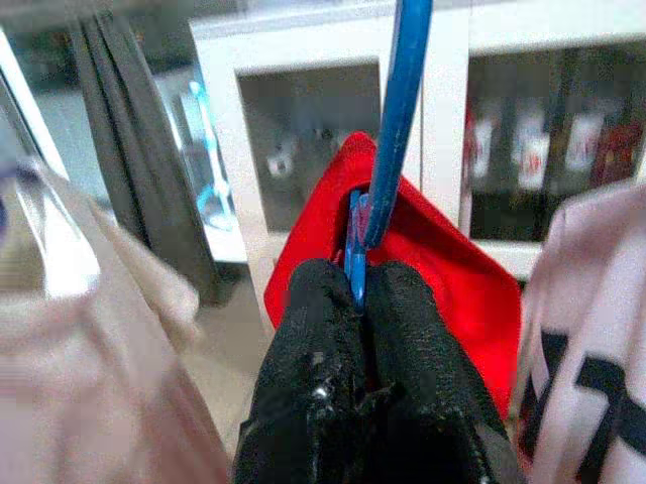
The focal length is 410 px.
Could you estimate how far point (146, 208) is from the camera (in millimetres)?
1156

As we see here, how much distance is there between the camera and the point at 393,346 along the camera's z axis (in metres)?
0.066

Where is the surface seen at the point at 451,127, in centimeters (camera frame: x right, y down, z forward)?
(18.5, -15.8, 58.2)

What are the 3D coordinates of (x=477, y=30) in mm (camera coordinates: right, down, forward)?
(202, -269, 525)

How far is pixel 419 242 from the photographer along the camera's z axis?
0.132m

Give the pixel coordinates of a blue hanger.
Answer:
[399, 112]

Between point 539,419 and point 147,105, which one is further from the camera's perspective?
point 147,105

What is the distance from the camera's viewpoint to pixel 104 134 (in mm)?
1029

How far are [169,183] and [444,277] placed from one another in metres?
1.130

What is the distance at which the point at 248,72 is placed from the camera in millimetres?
657

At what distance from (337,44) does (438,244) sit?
0.531 m

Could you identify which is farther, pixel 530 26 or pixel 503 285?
pixel 530 26

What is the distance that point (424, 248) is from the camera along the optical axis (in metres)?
0.133

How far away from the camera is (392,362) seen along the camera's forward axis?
0.064 meters

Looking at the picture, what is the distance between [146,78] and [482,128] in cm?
84.6

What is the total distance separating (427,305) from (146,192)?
1178 millimetres

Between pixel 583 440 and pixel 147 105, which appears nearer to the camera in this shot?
pixel 583 440

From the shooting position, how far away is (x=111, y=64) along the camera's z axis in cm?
98.3
